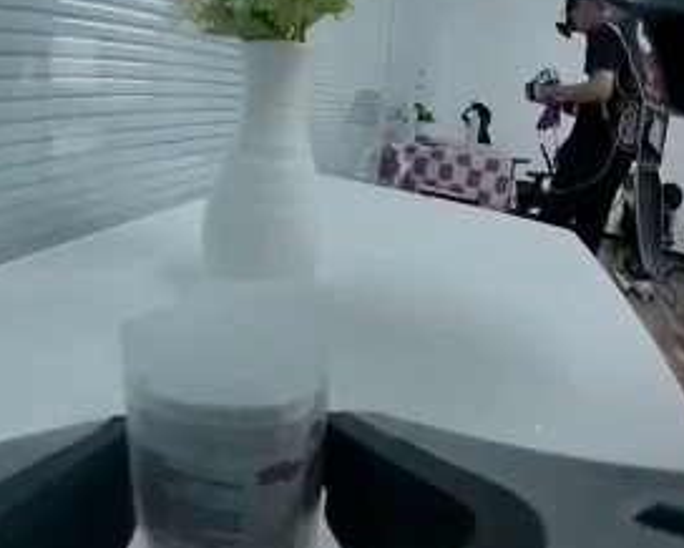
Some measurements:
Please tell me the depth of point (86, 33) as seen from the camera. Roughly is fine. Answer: Approximately 30 cm.
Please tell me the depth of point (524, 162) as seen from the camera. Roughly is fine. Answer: Approximately 311 cm.
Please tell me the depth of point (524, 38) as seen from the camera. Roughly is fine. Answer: Approximately 317 cm.
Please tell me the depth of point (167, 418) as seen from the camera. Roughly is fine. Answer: Approximately 6 cm.
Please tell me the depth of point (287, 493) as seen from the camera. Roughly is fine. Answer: Approximately 7 cm.
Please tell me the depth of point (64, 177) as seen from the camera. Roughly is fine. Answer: Approximately 33 cm.
